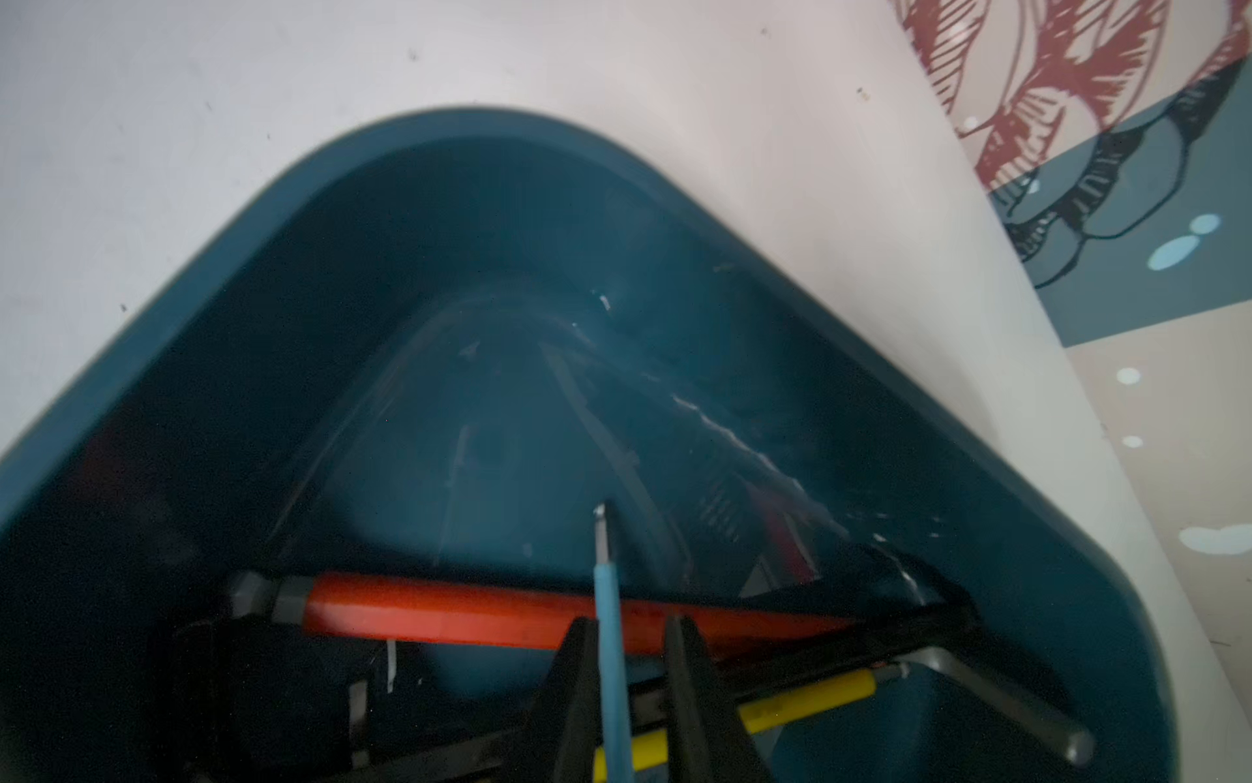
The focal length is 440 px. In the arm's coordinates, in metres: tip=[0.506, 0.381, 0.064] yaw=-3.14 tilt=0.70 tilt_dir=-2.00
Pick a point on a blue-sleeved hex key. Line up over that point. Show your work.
Blue-sleeved hex key: pixel (609, 604)
Spot straight below the gripper: (623, 631)
Gap right in the picture ~ -0.001 m
Gap up in the picture ~ 0.004 m
Picture right, in the arm's axes = (cos(yaw), sin(yaw)) = (cos(-3.14), sin(-3.14)) = (-1.000, -0.002)
Picture up, in the arm's axes = (-sin(yaw), cos(yaw)) = (0.002, -1.000)
Move = gap right * picture right + gap up * picture up = -0.001 * (-1.000, -0.002) + 0.004 * (0.002, -1.000) = (0.001, -0.004) m
New position = tip + move = (0.506, 0.381) + (0.001, -0.004) = (0.507, 0.377) m
Distance to move = sqrt(0.001**2 + (-0.004)**2) = 0.004 m
Lined up to begin with (within 0.02 m)? 0.004 < 0.02, so yes
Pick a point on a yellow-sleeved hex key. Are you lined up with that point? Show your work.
Yellow-sleeved hex key: pixel (800, 697)
Spot straight below the gripper: (623, 631)
Gap right in the picture ~ 0.065 m
Gap up in the picture ~ -0.031 m
Picture right, in the arm's axes = (cos(yaw), sin(yaw)) = (cos(-3.14), sin(-3.14)) = (-1.000, -0.002)
Picture up, in the arm's axes = (-sin(yaw), cos(yaw)) = (0.002, -1.000)
Move = gap right * picture right + gap up * picture up = 0.065 * (-1.000, -0.002) + (-0.031) * (0.002, -1.000) = (-0.065, 0.031) m
New position = tip + move = (0.506, 0.381) + (-0.065, 0.031) = (0.441, 0.412) m
Distance to move = sqrt((-0.065)**2 + 0.031**2) = 0.072 m
Lined up (within 0.02 m)? 0.072 >= 0.02, so no
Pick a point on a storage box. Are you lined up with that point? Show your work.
Storage box: pixel (475, 125)
Spot straight below the gripper: (623, 631)
Gap right in the picture ~ -0.038 m
Gap up in the picture ~ 0.089 m
Picture right, in the arm's axes = (cos(yaw), sin(yaw)) = (cos(-3.14), sin(-3.14)) = (-1.000, -0.002)
Picture up, in the arm's axes = (-sin(yaw), cos(yaw)) = (0.002, -1.000)
Move = gap right * picture right + gap up * picture up = -0.038 * (-1.000, -0.002) + 0.089 * (0.002, -1.000) = (0.038, -0.089) m
New position = tip + move = (0.506, 0.381) + (0.038, -0.089) = (0.544, 0.292) m
Distance to move = sqrt(0.038**2 + (-0.089)**2) = 0.097 m
Lined up (within 0.02 m)? 0.097 >= 0.02, so no
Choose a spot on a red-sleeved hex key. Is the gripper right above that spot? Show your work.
Red-sleeved hex key: pixel (475, 609)
Spot straight below the gripper: (623, 631)
Gap right in the picture ~ -0.032 m
Gap up in the picture ~ -0.001 m
Picture right, in the arm's axes = (cos(yaw), sin(yaw)) = (cos(-3.14), sin(-3.14)) = (-1.000, -0.002)
Picture up, in the arm's axes = (-sin(yaw), cos(yaw)) = (0.002, -1.000)
Move = gap right * picture right + gap up * picture up = -0.032 * (-1.000, -0.002) + (-0.001) * (0.002, -1.000) = (0.032, 0.001) m
New position = tip + move = (0.506, 0.381) + (0.032, 0.001) = (0.538, 0.382) m
Distance to move = sqrt(0.032**2 + 0.001**2) = 0.032 m
Lined up (within 0.02 m)? 0.032 >= 0.02, so no
